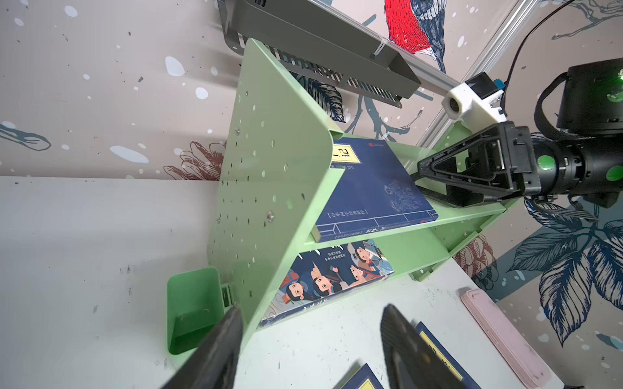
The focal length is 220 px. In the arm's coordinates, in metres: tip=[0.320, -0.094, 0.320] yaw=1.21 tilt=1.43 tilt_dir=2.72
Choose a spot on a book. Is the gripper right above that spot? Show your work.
Book: at (377, 200)
Where the gripper would land: below the image
Offset right in the image ≈ 0.089 m
Offset up in the image ≈ 0.139 m
Image right, in the arm's axes = (cos(yaw), sin(yaw)) = (cos(1.21), sin(1.21)) = (0.353, 0.936)
Image up, in the arm's axes = (-sin(yaw), cos(yaw)) = (-0.936, 0.353)
Move = offset right × image right + offset up × image up = 0.089 × (0.353, 0.936) + 0.139 × (-0.936, 0.353) = (-0.099, 0.132) m
New position = tip + move = (0.320, -0.094) + (-0.099, 0.132) = (0.221, 0.038) m
Distance to move = √((-0.099)² + 0.132²) = 0.165 m
Lined up (within 0.02 m)? 0.165 ≥ 0.02, so no
